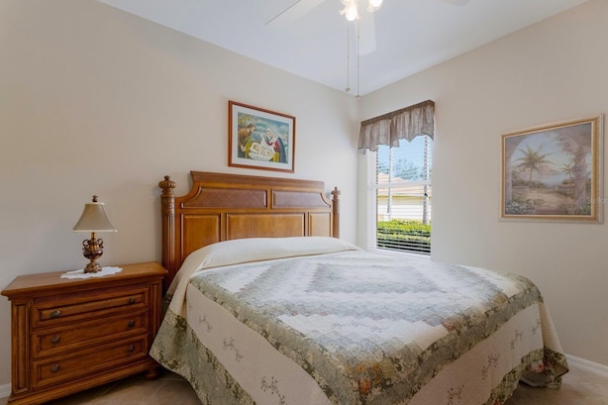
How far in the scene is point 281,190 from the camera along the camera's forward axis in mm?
3031

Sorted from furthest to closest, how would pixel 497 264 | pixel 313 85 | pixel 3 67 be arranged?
pixel 313 85
pixel 497 264
pixel 3 67

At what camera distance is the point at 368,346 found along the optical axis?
3.12 feet

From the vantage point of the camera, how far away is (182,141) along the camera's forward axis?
2502mm

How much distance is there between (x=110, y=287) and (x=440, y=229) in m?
2.91

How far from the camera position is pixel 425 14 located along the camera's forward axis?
218 centimetres

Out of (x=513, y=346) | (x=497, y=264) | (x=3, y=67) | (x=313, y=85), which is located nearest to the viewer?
(x=513, y=346)

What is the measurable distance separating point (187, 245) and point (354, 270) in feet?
4.60

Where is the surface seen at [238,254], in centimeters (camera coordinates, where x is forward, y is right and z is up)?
(224, -51, -41)

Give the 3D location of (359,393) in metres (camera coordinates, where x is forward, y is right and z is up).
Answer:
(0.82, 0.16, -0.54)

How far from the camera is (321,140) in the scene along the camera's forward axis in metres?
3.45

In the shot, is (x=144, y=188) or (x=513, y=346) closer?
(x=513, y=346)

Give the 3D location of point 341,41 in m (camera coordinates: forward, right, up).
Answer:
(2.56, 0.34, 1.46)

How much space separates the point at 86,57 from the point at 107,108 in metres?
0.37

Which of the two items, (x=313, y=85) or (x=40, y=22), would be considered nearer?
(x=40, y=22)

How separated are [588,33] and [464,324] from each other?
2.42m

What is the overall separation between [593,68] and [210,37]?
3.04 meters

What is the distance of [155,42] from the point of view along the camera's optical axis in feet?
7.76

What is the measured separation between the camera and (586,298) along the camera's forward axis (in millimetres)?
2090

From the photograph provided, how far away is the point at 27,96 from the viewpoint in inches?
74.8

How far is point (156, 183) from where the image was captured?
93.3 inches

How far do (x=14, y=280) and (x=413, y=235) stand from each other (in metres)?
3.43

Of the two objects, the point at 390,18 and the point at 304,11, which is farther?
the point at 390,18
